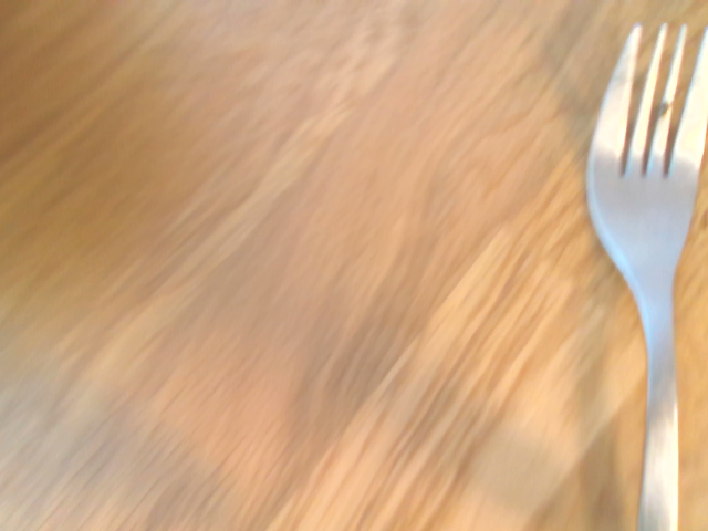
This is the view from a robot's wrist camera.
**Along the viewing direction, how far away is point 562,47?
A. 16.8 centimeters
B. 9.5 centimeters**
A

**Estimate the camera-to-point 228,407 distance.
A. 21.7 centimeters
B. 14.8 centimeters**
B

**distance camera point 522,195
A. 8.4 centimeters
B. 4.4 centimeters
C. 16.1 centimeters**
C

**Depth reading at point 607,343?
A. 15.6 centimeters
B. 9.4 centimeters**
A

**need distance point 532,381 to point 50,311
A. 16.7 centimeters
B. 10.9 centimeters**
B

